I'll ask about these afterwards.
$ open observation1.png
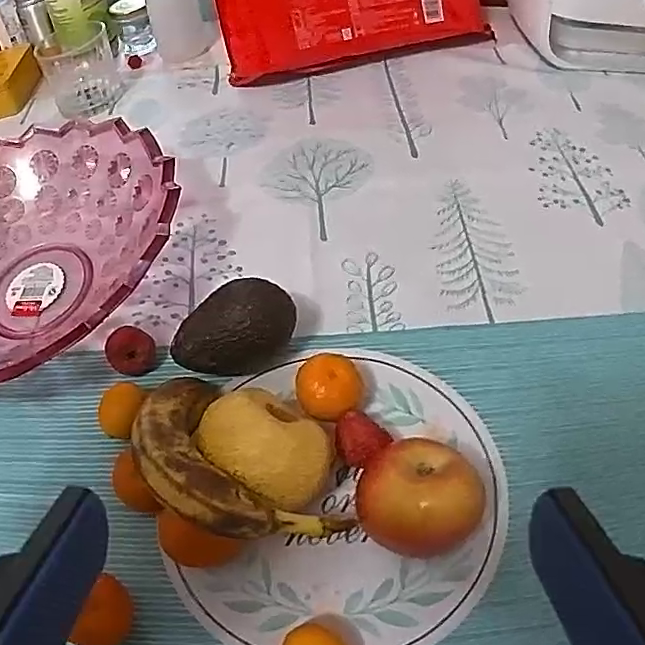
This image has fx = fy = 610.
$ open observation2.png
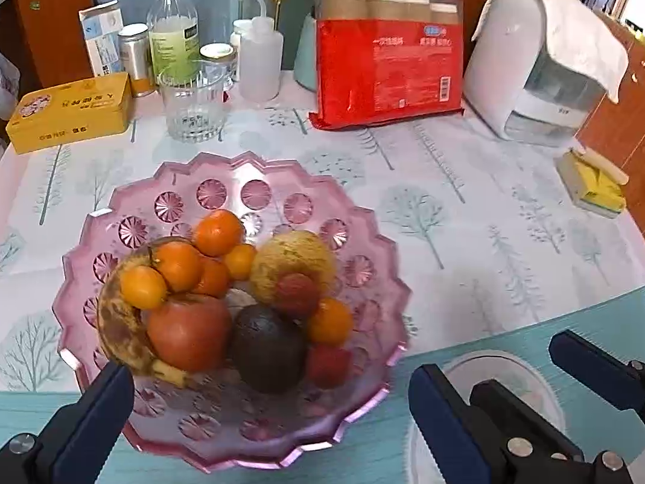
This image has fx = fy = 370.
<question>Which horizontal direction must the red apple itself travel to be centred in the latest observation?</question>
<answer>Right.</answer>
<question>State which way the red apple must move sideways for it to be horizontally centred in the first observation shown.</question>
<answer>Left.</answer>
